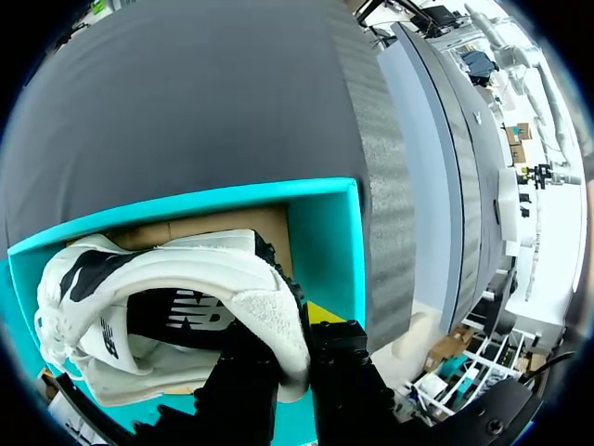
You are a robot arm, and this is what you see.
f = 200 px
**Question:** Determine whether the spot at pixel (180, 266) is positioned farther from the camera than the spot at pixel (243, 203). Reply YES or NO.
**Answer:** NO.

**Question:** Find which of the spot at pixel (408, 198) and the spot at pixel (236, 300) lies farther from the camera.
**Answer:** The spot at pixel (408, 198).

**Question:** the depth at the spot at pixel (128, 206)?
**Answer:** 7.8cm.

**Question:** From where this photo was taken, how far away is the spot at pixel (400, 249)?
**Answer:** 33.1cm.

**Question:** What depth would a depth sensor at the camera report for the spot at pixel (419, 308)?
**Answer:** 111.6cm.

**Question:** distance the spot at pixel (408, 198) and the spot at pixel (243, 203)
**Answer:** 33.7cm.

